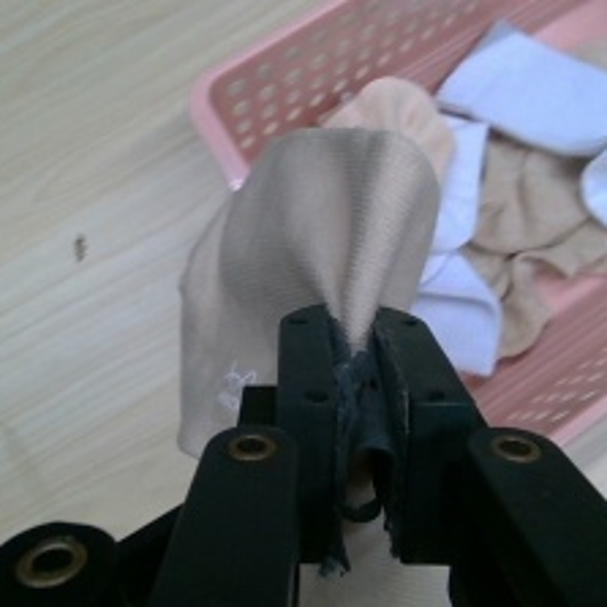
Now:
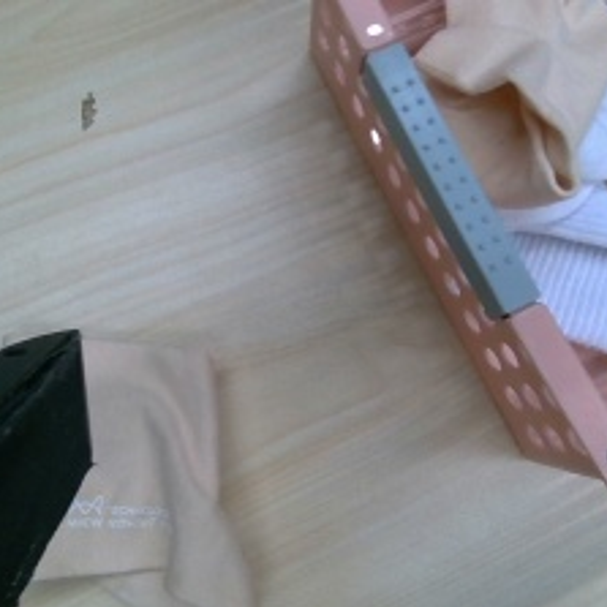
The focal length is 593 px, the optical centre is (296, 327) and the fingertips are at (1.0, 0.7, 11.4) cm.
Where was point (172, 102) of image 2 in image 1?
[140, 231]
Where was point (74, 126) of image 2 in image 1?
[71, 260]
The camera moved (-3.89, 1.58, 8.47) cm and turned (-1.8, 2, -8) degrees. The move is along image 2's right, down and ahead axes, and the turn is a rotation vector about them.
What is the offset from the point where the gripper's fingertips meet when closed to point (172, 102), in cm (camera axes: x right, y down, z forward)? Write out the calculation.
Match in image 1: (140, 231)
Lens distortion: small
With the camera's turn undone = (140, 231) rotated by (1.8, -2, 8) degrees = (133, 188)
Disparity in y = 188 − 102 = 86 px
Pixels from centre = 188 − 327 = -139 px
Depth = (focal length × move down − pixels from centre × move ahead) / disparity = (593 × 1.58 − (-139) × 8.47) / 86 = (936.94 − (-1177.33)) / 86 = 2114.27 / 86 = 24.6 cm
Right of the camera = (x − centre x) × depth / focal length = (172 − 296) × 24.6 / 593 = -5.1 cm
Down from the camera = (y − centre y) × depth / focal length = (102 − 327) × 24.6 / 593 = -9.3 cm
From the fingertips = (right, down, depth) − fingertips = (-5.1, -9.3, 24.6) − (1.0, 0.7, 11.4) = (-6.1, -10.0, 13.2) cm
Between the fingers? no
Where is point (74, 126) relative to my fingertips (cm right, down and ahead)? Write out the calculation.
Match in image 1: (71, 260)
Lens distortion: small
With the camera's turn undone = (71, 260) rotated by (1.8, -2, 8) degrees = (59, 207)
Disparity in y = 207 − 126 = 81 px
Pixels from centre = 207 − 327 = -120 px
Depth = (focal length × move down − pixels from centre × move ahead) / disparity = (593 × 1.58 − (-120) × 8.47) / 81 = (936.94 − (-1016.4)) / 81 = 1953.34 / 81 = 24.1 cm
Right of the camera = (x − centre x) × depth / focal length = (74 − 296) × 24.1 / 593 = -9.0 cm
Down from the camera = (y − centre y) × depth / focal length = (126 − 327) × 24.1 / 593 = -8.2 cm
From the fingertips = (right, down, depth) − fingertips = (-9.0, -8.2, 24.1) − (1.0, 0.7, 11.4) = (-10.0, -8.9, 12.7) cm
Between the fingers? no
